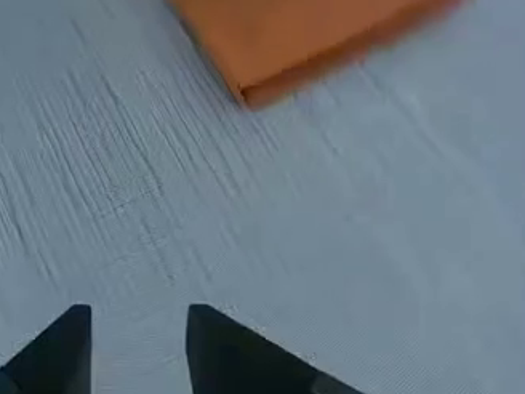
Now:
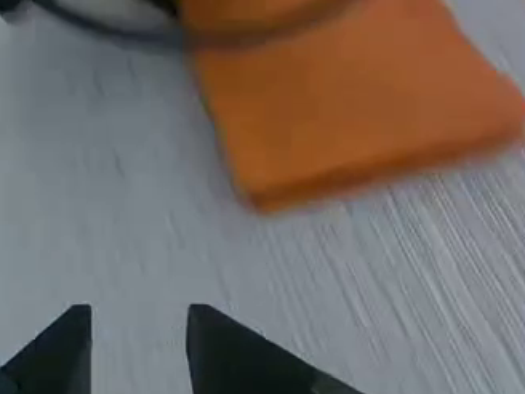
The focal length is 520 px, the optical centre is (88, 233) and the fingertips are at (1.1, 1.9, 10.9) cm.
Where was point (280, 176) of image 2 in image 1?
[264, 71]
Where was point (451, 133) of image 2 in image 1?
[407, 0]
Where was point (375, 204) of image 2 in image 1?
[352, 81]
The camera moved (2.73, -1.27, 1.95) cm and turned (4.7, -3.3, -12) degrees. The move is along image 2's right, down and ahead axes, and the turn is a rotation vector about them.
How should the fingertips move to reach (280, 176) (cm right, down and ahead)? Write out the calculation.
Same point in image 1: (264, 71)
Lens distortion: small
Without the rotation = (264, 71) rotated by (-4.7, 3.3, 12) degrees = (320, 156)
Shift in x = 320 - 280 = 40 px
Pixels from centre = 320 - 88 = 232 px
Depth = (focal length * move right - pixels from centre * move ahead) / shift = (520 * 2.73 - 232 * 1.95) / 40 = (1419.6 - 452.4) / 40 = 967.2 / 40 = 24.2 cm
Right of the camera = (x - centre x) * depth / focal length = (280 - 88) * 24.2 / 520 = 8.9 cm
Down from the camera = (y - centre y) * depth / focal length = (176 - 233) * 24.2 / 520 = -2.7 cm
Offset = (right, down, depth) - fingertips = (8.9, -2.7, 24.2) - (1.1, 1.9, 10.9) = (7.8, -4.6, 13.3) cm
Would closing now pinch that exact spot? no
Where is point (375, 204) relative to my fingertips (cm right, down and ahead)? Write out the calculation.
Same point in image 1: (352, 81)
Lens distortion: small
Without the rotation = (352, 81) rotated by (-4.7, 3.3, 12) degrees = (408, 184)
Shift in x = 408 - 375 = 33 px
Pixels from centre = 408 - 88 = 320 px
Depth = (focal length * move right - pixels from centre * move ahead) / shift = (520 * 2.73 - 320 * 1.95) / 33 = (1419.6 - 624) / 33 = 795.6 / 33 = 24.1 cm
Right of the camera = (x - centre x) * depth / focal length = (375 - 88) * 24.1 / 520 = 13.3 cm
Down from the camera = (y - centre y) * depth / focal length = (204 - 233) * 24.1 / 520 = -1.3 cm
Offset = (right, down, depth) - fingertips = (13.3, -1.3, 24.1) - (1.1, 1.9, 10.9) = (12.2, -3.2, 13.2) cm
Would closing now pinch that exact spot? no
